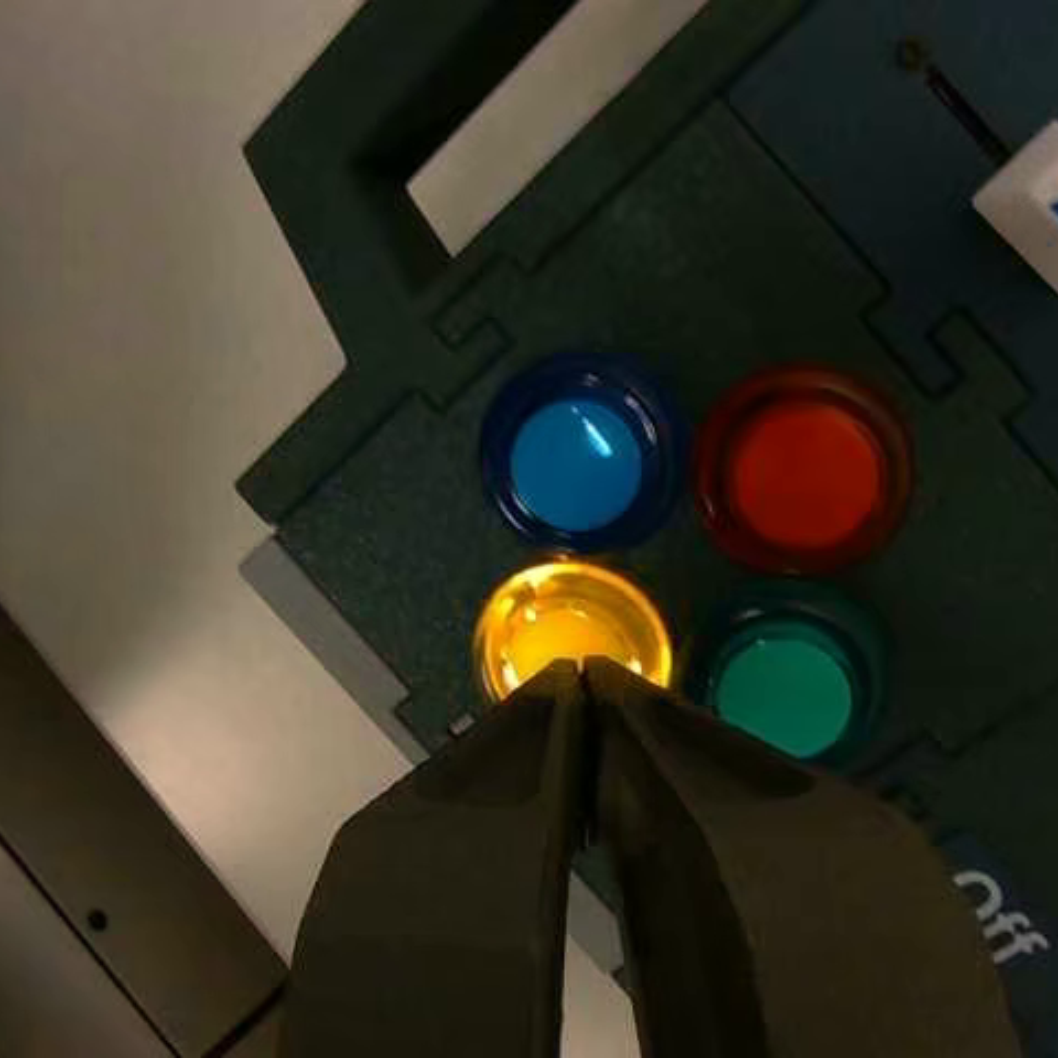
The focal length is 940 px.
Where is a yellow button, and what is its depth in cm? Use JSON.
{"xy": [574, 624], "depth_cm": 15.0}
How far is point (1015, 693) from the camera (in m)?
0.144
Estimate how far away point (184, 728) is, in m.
0.274
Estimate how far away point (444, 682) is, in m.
0.163
